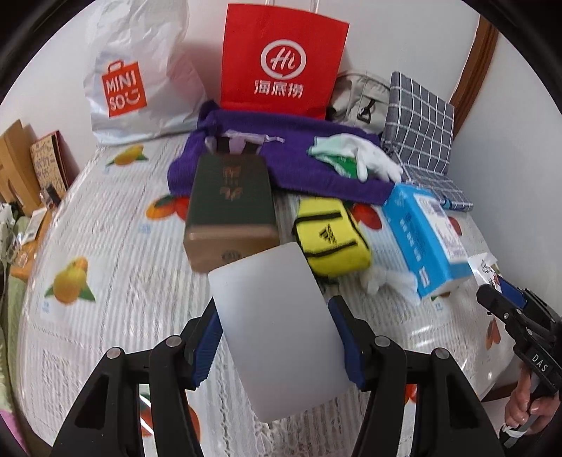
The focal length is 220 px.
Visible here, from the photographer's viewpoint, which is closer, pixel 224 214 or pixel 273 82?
pixel 224 214

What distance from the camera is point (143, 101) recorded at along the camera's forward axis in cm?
24.6

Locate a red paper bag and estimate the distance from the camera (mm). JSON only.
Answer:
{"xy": [281, 60], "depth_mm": 295}

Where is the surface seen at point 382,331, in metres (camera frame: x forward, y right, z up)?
(0.200, 0.113, -0.094)

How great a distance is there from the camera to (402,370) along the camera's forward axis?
56 mm

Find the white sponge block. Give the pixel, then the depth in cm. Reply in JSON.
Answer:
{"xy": [278, 330], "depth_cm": 9.1}

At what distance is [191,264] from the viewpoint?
7.49 inches

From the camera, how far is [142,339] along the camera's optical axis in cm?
15.7

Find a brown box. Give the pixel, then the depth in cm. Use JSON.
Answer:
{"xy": [230, 213], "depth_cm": 17.7}

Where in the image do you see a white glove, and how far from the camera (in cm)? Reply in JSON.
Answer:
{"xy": [370, 153], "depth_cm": 30.6}

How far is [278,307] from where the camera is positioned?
0.096 m

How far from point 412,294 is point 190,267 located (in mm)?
258

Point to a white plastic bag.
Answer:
[141, 76]

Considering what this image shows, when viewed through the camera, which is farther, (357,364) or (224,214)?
(224,214)

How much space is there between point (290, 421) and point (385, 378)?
13.9 cm

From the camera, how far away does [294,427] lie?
136 millimetres

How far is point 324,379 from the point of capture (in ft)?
0.274

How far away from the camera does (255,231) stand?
172 mm

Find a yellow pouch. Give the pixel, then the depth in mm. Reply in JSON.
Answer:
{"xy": [331, 237], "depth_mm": 241}

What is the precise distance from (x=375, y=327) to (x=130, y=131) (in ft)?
1.628

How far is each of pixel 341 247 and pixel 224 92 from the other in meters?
0.368

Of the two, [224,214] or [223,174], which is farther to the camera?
[223,174]

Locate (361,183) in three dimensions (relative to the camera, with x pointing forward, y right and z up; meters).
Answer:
(0.288, 0.122, 0.088)
